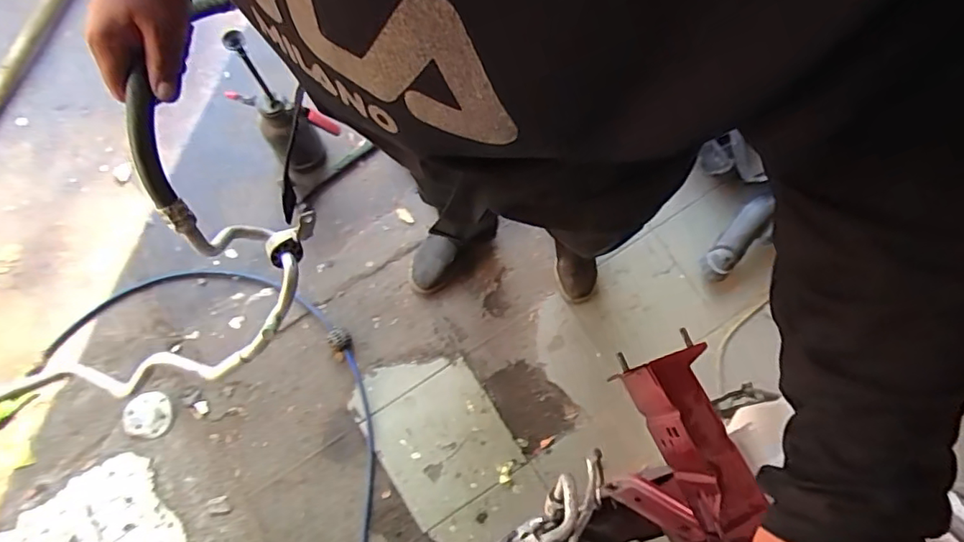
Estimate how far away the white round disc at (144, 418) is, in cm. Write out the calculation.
Edges: (121, 415), (173, 415)
Real size ≈ 12.8 cm
Apparent size = 173 − 121 = 52 px
Focal length ≈ 570 px
Depth = focal length × real size ÷ apparent size = 570 × 12.8 ÷ 52 = 140.3 cm
